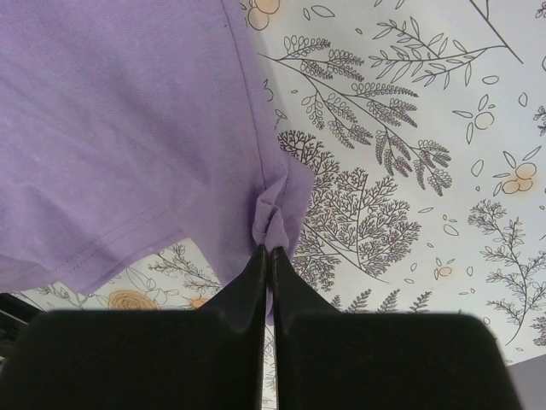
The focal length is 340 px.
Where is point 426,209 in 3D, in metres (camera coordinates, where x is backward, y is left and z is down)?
(-0.177, -0.081, 0.000)

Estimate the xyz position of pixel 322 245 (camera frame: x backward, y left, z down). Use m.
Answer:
(-0.198, -0.029, 0.022)

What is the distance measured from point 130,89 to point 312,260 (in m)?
0.136

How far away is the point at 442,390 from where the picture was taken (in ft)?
0.096

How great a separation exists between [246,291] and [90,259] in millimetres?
150

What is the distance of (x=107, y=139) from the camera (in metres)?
0.164

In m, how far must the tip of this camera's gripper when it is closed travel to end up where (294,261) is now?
0.062

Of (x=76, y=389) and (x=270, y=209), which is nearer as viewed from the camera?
(x=76, y=389)

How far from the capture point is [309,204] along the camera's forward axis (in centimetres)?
18.2

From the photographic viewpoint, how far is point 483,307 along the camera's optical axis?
0.712 ft

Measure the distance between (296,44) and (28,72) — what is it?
12.1cm

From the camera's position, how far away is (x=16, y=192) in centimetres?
18.2

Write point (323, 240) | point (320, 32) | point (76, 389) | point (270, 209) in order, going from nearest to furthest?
point (76, 389) < point (320, 32) < point (270, 209) < point (323, 240)

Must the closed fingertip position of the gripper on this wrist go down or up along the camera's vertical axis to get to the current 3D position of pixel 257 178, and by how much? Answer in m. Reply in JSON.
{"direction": "up", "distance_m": 0.034}

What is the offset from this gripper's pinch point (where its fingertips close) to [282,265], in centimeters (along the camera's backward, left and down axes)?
(3.2, -0.5, 0.0)

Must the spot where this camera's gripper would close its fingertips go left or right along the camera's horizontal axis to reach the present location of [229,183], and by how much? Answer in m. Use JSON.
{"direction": "left", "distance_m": 0.020}

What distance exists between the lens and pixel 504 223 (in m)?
0.178

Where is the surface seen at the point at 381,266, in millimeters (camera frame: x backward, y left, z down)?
(-204, -66, 35)

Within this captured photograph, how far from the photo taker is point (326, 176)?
17.1cm

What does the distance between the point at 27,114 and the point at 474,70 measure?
20.5 cm

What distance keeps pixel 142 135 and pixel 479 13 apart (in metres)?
0.151

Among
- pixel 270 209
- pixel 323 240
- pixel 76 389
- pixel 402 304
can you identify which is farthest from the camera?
pixel 402 304

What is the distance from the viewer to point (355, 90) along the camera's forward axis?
5.72 inches

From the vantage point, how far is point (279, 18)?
0.132 meters

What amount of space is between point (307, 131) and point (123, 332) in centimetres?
13.8

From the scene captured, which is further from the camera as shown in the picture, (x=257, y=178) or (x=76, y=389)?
(x=257, y=178)

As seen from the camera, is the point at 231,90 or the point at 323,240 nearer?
the point at 231,90
